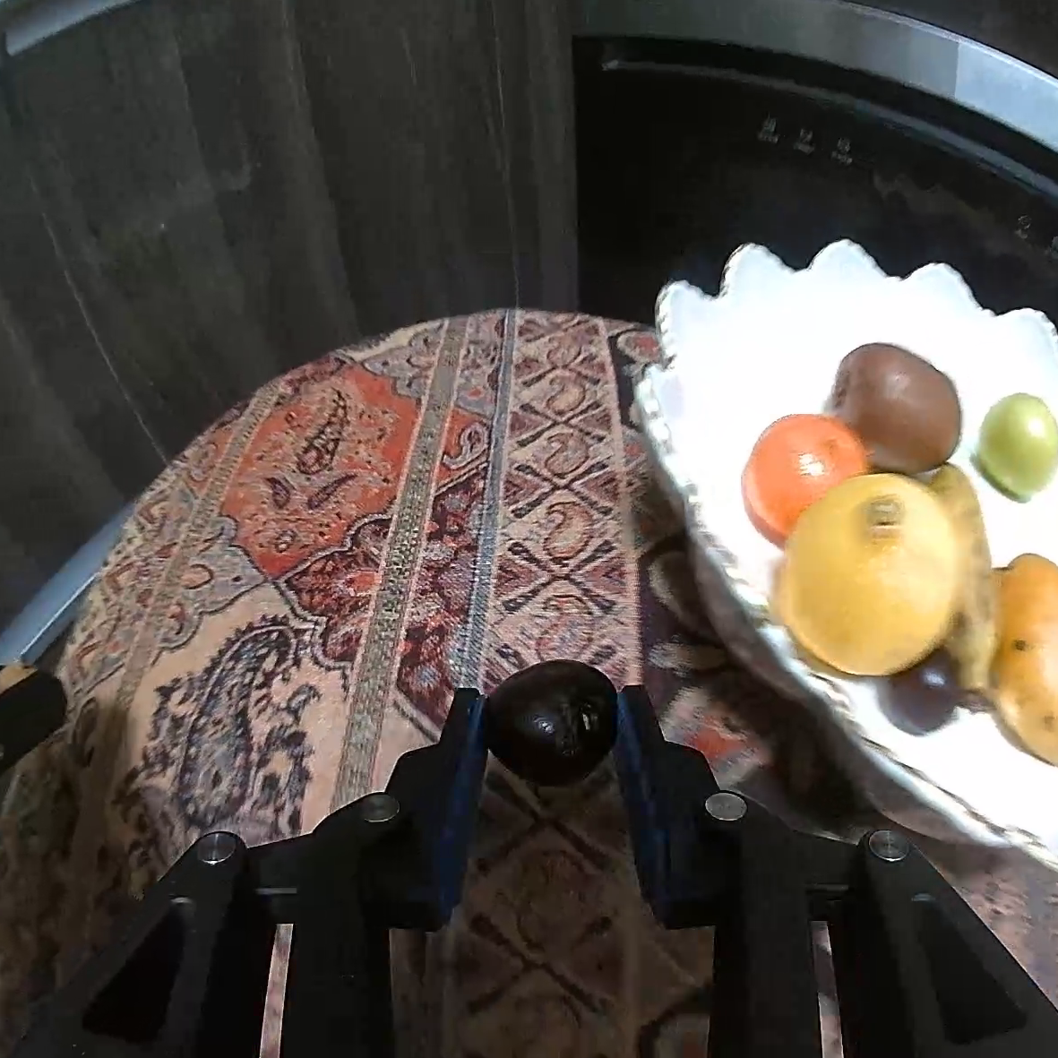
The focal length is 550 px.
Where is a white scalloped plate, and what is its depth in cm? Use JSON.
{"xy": [752, 355], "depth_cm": 20.4}
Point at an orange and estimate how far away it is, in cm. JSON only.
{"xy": [801, 456], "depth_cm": 16.4}
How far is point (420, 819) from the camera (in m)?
0.076
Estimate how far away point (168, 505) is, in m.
0.226
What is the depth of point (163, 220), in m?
0.221
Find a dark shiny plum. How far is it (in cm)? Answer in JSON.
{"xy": [552, 715], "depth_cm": 10.7}
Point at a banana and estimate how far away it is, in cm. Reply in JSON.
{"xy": [970, 642], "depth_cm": 13.3}
